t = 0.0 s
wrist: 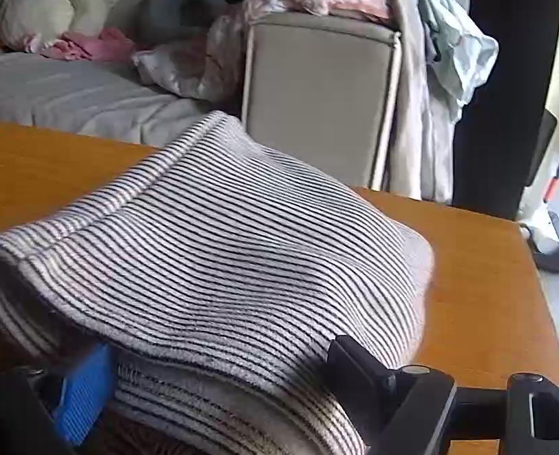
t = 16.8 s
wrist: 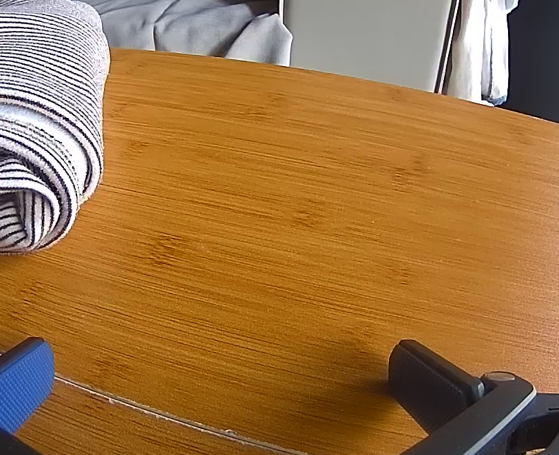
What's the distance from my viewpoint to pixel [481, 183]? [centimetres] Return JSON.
{"estimate_cm": 25.2}
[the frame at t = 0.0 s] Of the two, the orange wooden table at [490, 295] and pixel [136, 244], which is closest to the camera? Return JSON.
{"estimate": "pixel [136, 244]"}
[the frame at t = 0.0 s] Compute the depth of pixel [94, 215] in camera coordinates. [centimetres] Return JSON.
{"estimate_cm": 15.5}
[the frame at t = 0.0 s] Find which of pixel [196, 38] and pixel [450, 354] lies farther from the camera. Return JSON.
{"estimate": "pixel [196, 38]"}
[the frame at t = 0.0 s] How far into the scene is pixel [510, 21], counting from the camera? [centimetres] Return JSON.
{"estimate_cm": 109.3}
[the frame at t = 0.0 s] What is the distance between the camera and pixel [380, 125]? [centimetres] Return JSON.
{"estimate_cm": 79.5}
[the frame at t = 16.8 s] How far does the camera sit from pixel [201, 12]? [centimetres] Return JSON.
{"estimate_cm": 72.0}
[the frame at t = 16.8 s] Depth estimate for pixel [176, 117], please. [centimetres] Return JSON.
{"estimate_cm": 27.8}
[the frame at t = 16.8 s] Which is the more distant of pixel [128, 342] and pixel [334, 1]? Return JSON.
{"estimate": "pixel [334, 1]"}
